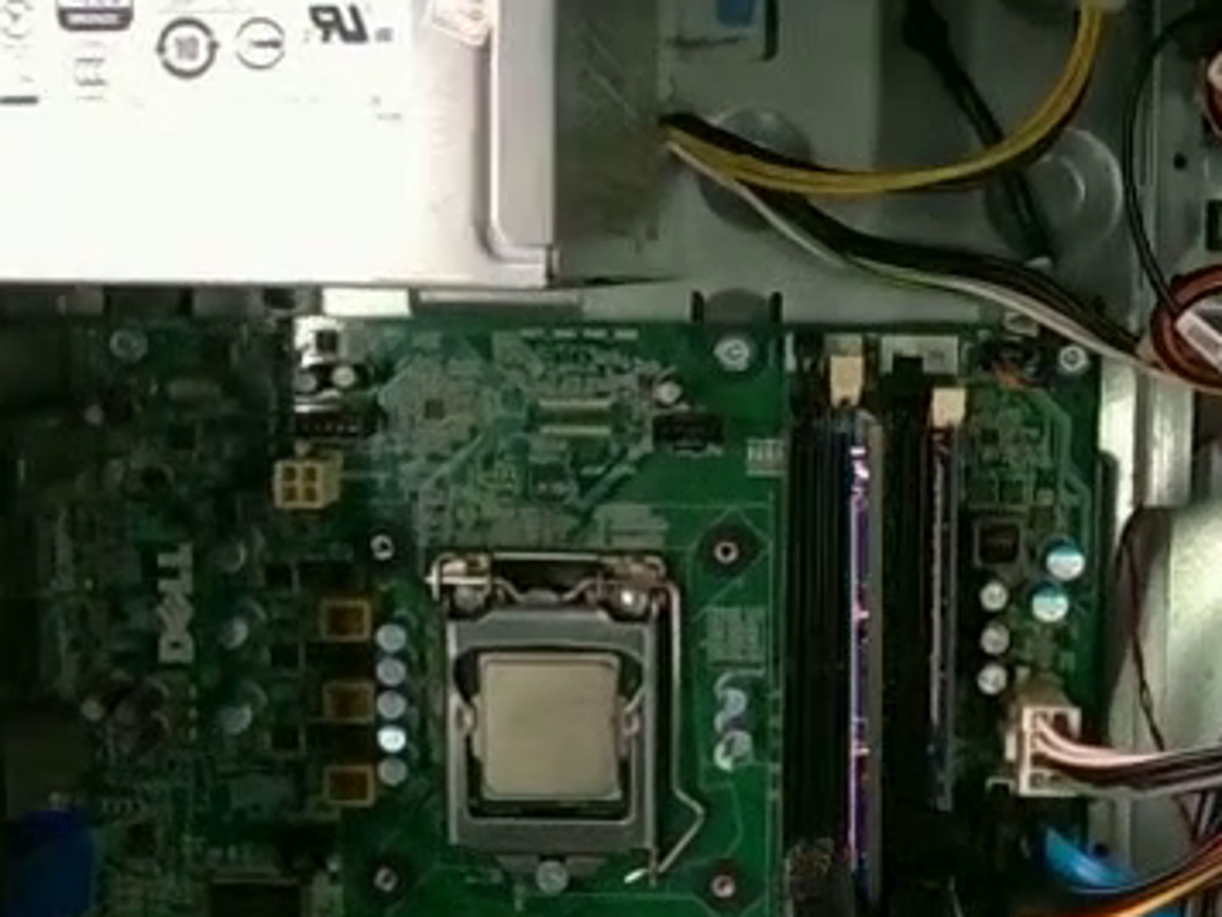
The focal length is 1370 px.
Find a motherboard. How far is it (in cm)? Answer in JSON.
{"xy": [427, 616], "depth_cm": 29.7}
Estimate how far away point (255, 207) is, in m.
0.15
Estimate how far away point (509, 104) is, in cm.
15.0
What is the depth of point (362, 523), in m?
0.30
